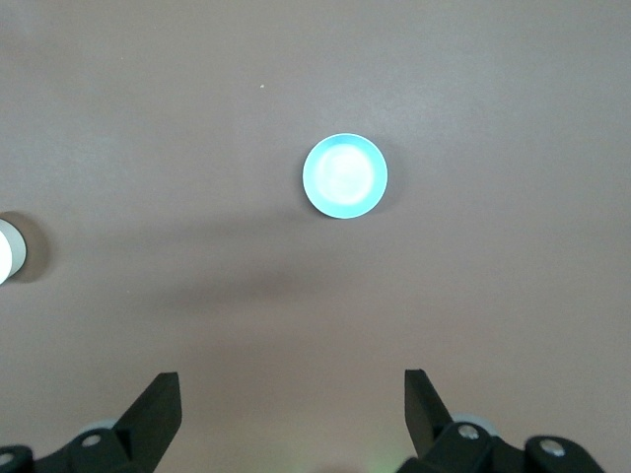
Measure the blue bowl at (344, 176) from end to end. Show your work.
Physical size ≈ 12.7 cm
Edge pixels: (314, 206), (375, 146)
Apparent size = √((375 - 314)² + (206 - 146)²) = 86 px
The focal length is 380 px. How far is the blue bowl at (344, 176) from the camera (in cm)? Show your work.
Depth = focal length × physical size / apparent size = 380 × 12.7 / 86 = 56.1 cm
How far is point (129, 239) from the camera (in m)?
0.608
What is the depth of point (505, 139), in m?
0.571
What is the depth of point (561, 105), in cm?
56.0
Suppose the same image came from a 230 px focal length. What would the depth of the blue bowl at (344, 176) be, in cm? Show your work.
Depth = focal length × physical size / apparent size = 230 × 12.7 / 86 = 34.0 cm
